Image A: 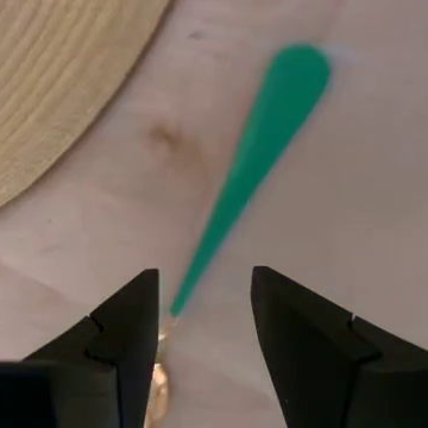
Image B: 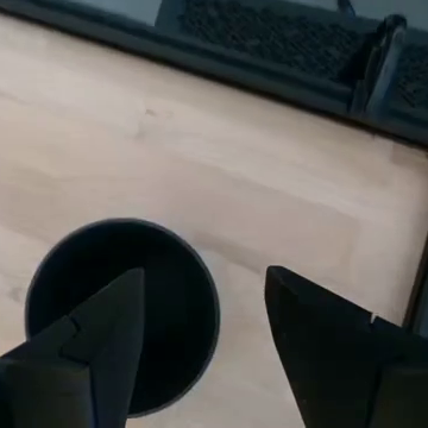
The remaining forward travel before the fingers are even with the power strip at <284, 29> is 0.225 meters.
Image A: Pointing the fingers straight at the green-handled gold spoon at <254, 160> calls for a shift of 0.017 meters to the right and 0.030 meters up.
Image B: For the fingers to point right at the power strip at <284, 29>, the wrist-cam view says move up.
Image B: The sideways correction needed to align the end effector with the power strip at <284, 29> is 0.078 meters to the right.
